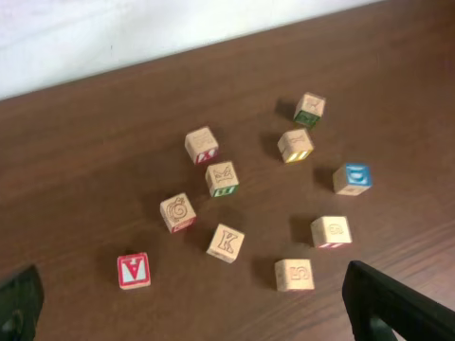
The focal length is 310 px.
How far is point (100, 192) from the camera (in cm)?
37.6
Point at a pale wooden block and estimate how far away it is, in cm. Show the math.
Pixel: (296, 147)
Edges: (279, 151), (310, 140)
Apparent size = sqrt((310 - 279)**2 + (151 - 140)**2) = 33 px
Real size ~ 4.1 cm
Depth = focal length * real size / apparent size = 310 * 4.1 / 33 = 38.5 cm
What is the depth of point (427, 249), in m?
0.381
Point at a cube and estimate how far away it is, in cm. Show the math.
Pixel: (292, 269)
Edges: (276, 276), (311, 273)
Apparent size = sqrt((311 - 276)**2 + (276 - 273)**2) = 35 px
Real size ~ 3.7 cm
Depth = focal length * real size / apparent size = 310 * 3.7 / 35 = 32.8 cm
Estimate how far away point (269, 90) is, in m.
0.473
